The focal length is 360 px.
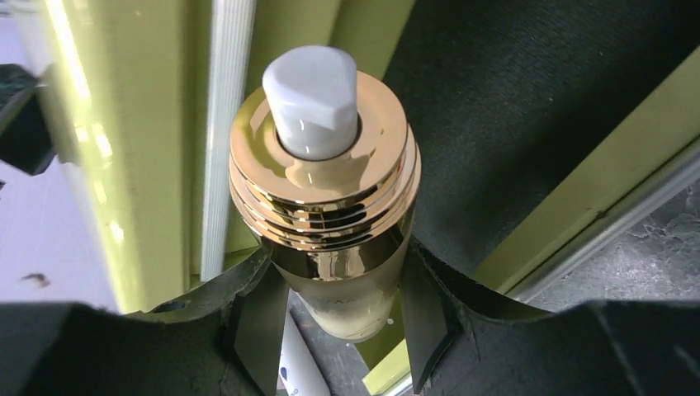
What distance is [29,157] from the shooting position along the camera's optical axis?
0.25 meters

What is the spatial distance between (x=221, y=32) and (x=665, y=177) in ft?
0.43

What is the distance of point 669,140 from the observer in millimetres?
79

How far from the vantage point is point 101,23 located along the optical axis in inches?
3.74

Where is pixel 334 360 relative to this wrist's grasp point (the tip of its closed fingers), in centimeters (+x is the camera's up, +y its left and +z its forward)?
(-16.2, 1.3, 24.6)

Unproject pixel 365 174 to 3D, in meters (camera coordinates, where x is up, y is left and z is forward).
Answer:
(0.005, -0.004, 0.075)

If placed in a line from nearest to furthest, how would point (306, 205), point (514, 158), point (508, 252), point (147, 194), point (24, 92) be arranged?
point (306, 205), point (508, 252), point (147, 194), point (514, 158), point (24, 92)

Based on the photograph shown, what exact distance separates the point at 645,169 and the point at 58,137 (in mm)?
319

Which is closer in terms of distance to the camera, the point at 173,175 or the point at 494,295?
the point at 494,295

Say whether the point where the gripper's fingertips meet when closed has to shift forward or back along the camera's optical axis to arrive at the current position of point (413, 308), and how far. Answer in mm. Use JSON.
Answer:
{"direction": "back", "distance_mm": 41}

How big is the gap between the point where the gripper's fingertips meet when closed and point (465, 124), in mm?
90

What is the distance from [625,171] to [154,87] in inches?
5.42

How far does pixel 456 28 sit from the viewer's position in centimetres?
17.6

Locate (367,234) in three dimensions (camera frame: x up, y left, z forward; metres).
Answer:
(-0.008, -0.005, 0.083)

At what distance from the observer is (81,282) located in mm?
611

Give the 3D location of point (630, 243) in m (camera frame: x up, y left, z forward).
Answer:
(-0.018, -0.116, 0.146)

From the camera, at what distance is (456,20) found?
0.17m

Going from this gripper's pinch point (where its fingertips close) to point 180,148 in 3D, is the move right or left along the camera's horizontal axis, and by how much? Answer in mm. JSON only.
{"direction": "left", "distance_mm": 64}

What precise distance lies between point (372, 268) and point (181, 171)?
9.7 cm

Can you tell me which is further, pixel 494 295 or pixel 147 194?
pixel 147 194

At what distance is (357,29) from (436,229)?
122mm

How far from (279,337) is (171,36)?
0.10m

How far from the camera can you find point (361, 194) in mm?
74

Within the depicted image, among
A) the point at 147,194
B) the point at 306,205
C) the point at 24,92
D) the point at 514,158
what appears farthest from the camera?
the point at 24,92

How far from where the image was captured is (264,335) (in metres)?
0.10

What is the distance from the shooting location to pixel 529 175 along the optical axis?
0.546ft

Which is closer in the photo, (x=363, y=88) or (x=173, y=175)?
(x=363, y=88)
